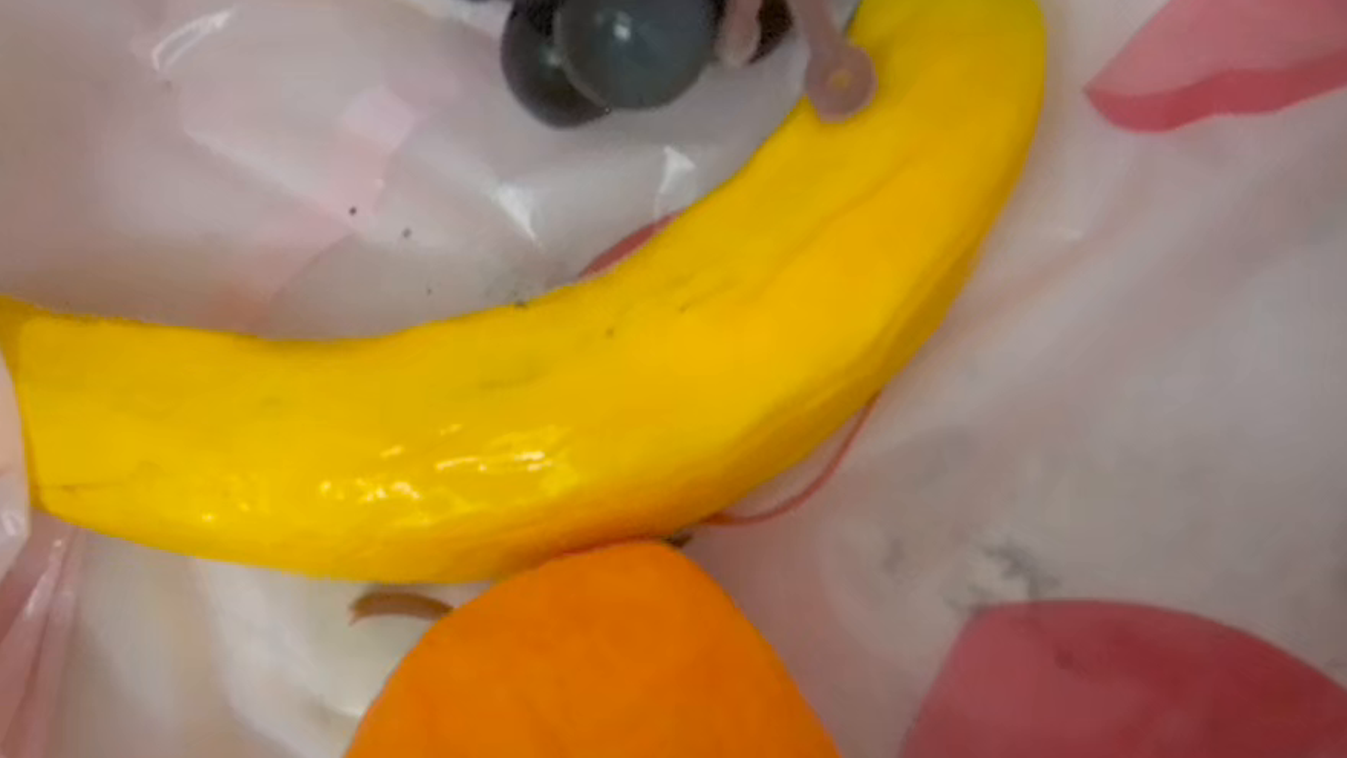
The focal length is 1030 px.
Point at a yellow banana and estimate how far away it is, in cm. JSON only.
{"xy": [541, 428], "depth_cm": 11.3}
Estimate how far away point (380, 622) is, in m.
0.147
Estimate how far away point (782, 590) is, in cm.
13.4
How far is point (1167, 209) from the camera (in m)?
0.124
